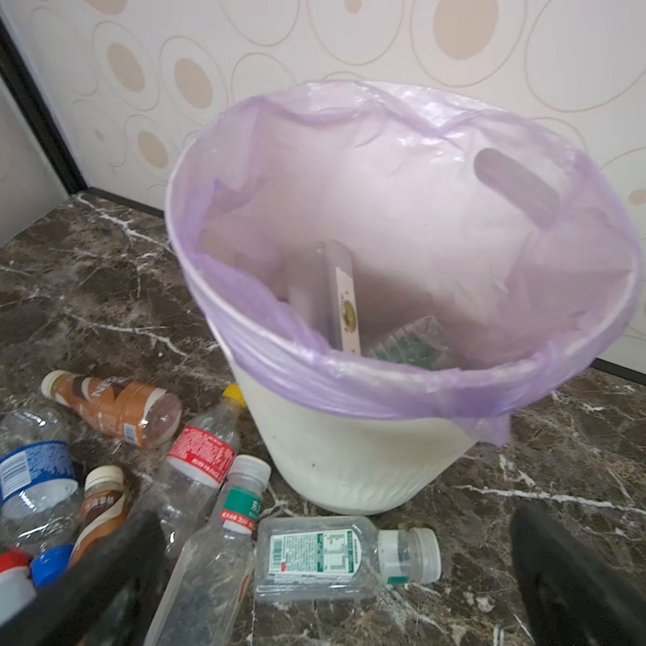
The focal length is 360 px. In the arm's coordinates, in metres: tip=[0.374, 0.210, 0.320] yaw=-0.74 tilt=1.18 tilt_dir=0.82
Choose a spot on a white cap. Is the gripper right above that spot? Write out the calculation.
White cap: pixel (248, 465)
Going straight down, the gripper lands at: (320, 614)
Gap right in the picture ≈ -0.073 m
Gap up in the picture ≈ 0.107 m
Picture right, in the arm's axes = (cos(yaw), sin(yaw)) = (cos(-0.74), sin(-0.74)) = (0.738, -0.674)
Picture up, in the arm's axes = (-sin(yaw), cos(yaw)) = (0.674, 0.738)
Move = gap right · picture right + gap up · picture up = -0.073 · (0.738, -0.674) + 0.107 · (0.674, 0.738) = (0.018, 0.128) m
Target = tip + move = (0.374, 0.210) + (0.018, 0.128) = (0.392, 0.338) m
Distance to move = √(0.018² + 0.128²) = 0.129 m
Lined up (within 0.02 m)? 0.129 ≥ 0.02, so no
